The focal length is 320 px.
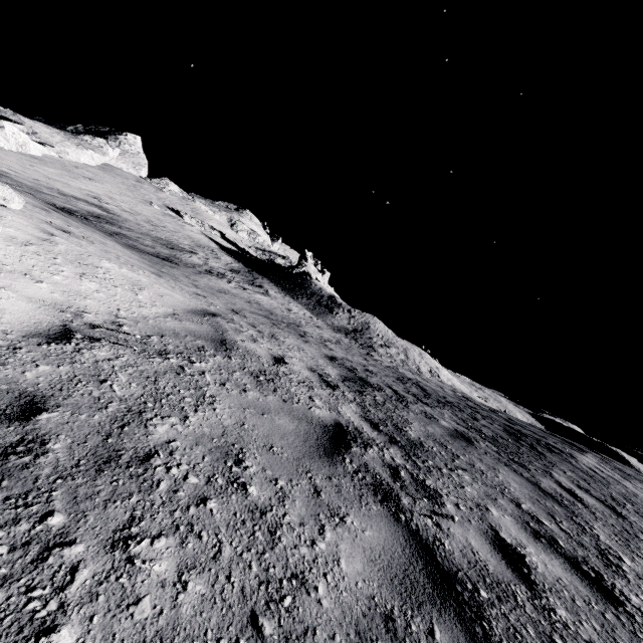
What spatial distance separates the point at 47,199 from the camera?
627 inches

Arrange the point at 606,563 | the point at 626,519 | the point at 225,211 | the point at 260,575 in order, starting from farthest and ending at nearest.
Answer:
the point at 225,211 → the point at 626,519 → the point at 606,563 → the point at 260,575

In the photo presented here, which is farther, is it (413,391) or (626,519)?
(413,391)

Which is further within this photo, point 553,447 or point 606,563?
point 553,447

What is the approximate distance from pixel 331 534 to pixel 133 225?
25.4 metres

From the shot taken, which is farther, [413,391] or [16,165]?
[16,165]

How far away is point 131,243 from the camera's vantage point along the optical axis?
15.1m

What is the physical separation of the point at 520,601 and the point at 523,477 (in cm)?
372

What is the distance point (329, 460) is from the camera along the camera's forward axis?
10.4 ft

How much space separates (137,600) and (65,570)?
328mm

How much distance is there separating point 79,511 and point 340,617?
57.1 inches

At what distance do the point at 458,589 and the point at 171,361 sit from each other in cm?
340

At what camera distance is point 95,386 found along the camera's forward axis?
105 inches

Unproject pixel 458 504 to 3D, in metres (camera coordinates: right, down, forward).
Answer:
(1.50, 2.01, 3.52)

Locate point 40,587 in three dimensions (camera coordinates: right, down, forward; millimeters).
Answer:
(-1114, 1054, 1275)

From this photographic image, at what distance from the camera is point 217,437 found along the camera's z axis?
2.73 meters

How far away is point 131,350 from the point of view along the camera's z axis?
3561 millimetres

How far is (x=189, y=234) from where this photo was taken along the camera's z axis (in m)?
31.9

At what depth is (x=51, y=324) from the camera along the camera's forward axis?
3.27 metres

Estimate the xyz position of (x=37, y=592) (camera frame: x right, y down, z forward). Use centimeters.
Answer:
(-111, 106, 126)

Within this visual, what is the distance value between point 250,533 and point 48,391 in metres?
1.80

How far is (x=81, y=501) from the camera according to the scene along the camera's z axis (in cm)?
168

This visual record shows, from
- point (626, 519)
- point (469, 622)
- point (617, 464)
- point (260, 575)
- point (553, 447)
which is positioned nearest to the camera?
point (260, 575)
